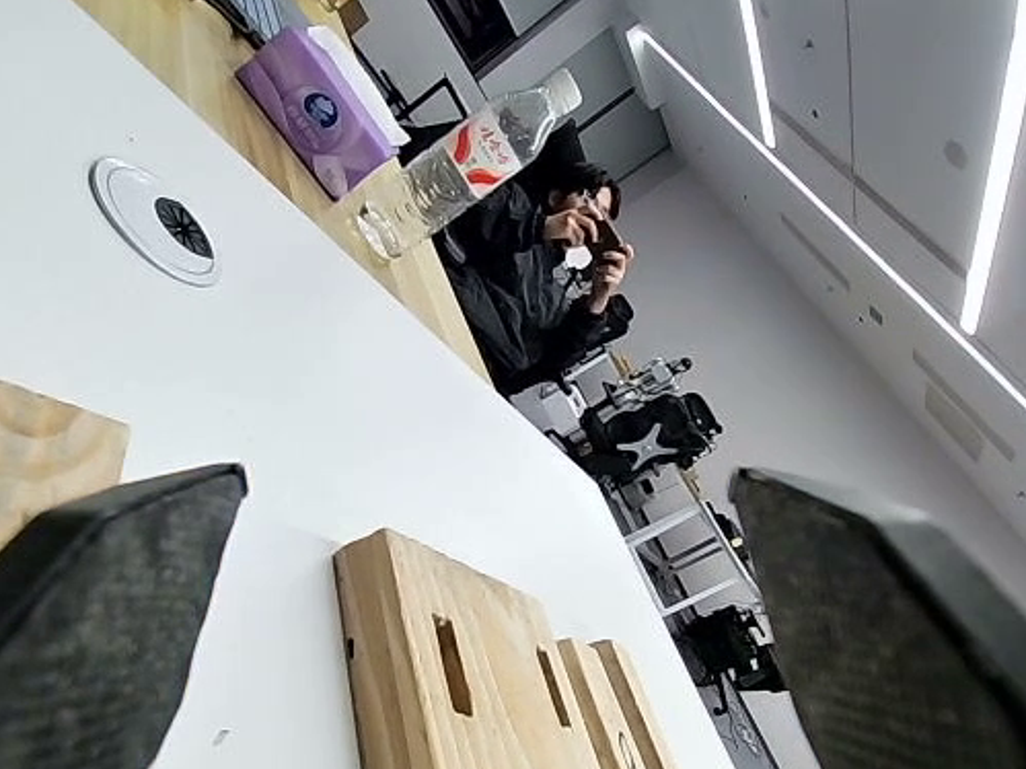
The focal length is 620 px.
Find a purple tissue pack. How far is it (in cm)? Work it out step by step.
Position in the image: (295, 83)
Edge pixels: (284, 135), (349, 84)
Apparent size = sqrt((349 - 284)^2 + (135 - 84)^2) = 83 px
True size ≈ 7.0 cm
Depth = focal length * true size / apparent size = 620 * 7.0 / 83 = 52.3 cm
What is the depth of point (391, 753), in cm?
20.2
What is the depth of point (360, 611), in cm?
23.2
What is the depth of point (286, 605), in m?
0.22
